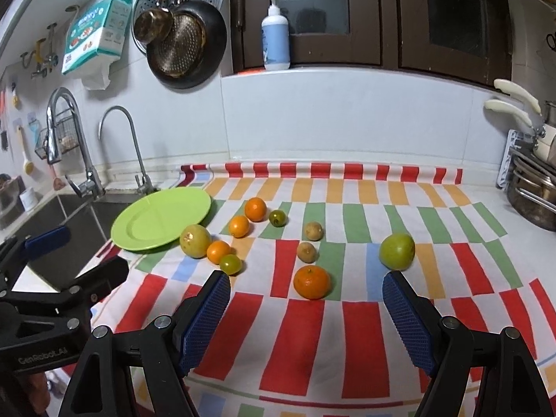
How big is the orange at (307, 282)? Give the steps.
Actual size ≈ 4.2 cm
Endpoints: (293, 282), (330, 282)
Size in the image = 330 − 293 = 37 px
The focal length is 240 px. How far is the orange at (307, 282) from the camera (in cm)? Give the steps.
Distance = focal length × actual size / size in the image = 240 × 4.2 / 37 = 27.2 cm
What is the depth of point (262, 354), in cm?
20.6
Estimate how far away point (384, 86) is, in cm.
45.3
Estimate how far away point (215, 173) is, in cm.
58.0
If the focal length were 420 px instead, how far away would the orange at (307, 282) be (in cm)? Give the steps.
Distance = focal length × actual size / size in the image = 420 × 4.2 / 37 = 47.7 cm
